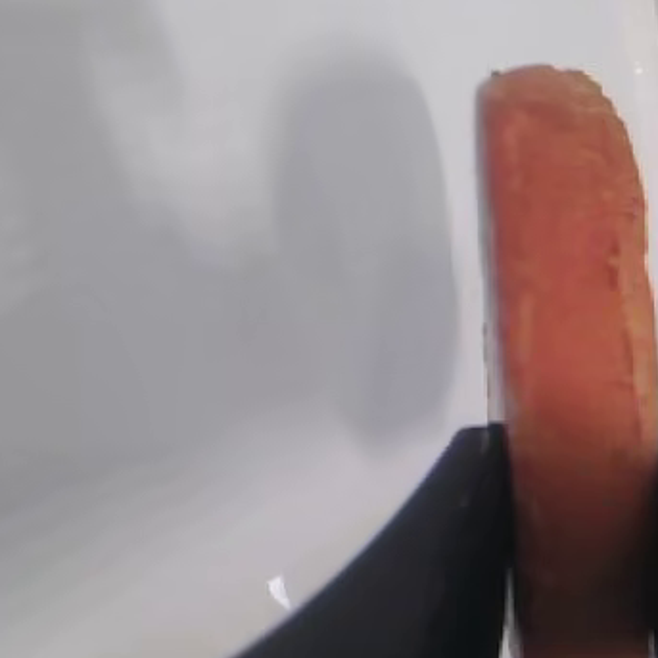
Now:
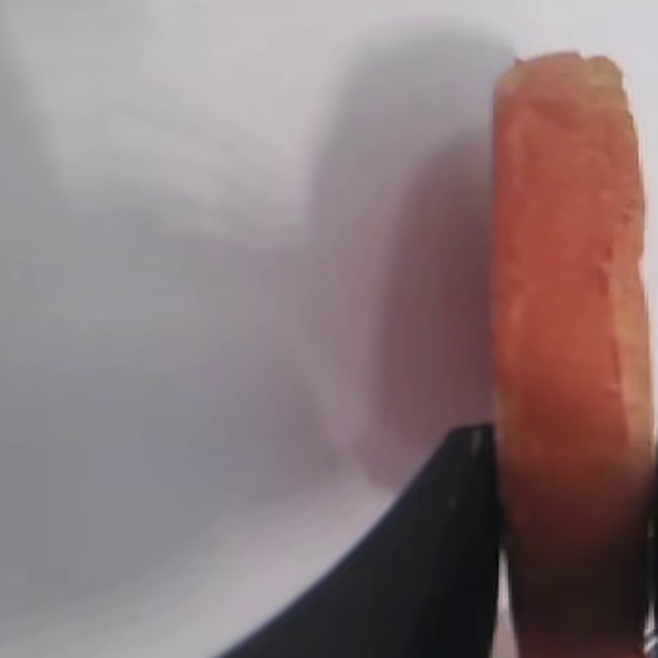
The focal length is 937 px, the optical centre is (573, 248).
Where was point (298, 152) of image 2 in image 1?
[260, 197]
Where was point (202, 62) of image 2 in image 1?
[190, 130]
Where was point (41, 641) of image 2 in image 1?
[47, 546]
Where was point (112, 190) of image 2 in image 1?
[120, 218]
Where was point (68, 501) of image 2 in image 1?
[74, 442]
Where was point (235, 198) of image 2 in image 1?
[210, 229]
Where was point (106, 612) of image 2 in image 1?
[97, 531]
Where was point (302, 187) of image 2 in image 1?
[262, 223]
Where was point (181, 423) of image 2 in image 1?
[161, 392]
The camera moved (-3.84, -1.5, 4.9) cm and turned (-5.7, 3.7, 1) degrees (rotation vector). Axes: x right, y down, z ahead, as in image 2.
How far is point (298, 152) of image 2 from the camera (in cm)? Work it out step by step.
In image 1: (260, 197)
Lens distortion: small
Corrected for the turn = (260, 197) rotated by (5.7, -3.7, -1) degrees = (186, 106)
Disparity in x = 186 - 298 = -112 px
Pixels from centre = 186 - 573 = -387 px
Depth = (focal length * move right - pixels from centre * move ahead) / disparity = (937 * (-3.84) - (-387) * 4.9) / (-112) = (-3598.08 - (-1896.3)) / (-112) = -1701.78 / (-112) = 15.2 cm
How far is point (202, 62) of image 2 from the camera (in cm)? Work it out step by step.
In image 1: (190, 130)
Lens distortion: small
Corrected for the turn = (190, 130) rotated by (5.7, -3.7, -1) degrees = (107, 36)
Disparity in x = 107 - 202 = -95 px
Pixels from centre = 107 - 573 = -466 px
Depth = (focal length * move right - pixels from centre * move ahead) / disparity = (937 * (-3.84) - (-466) * 4.9) / (-95) = (-3598.08 - (-2283.4)) / (-95) = -1314.68 / (-95) = 13.8 cm
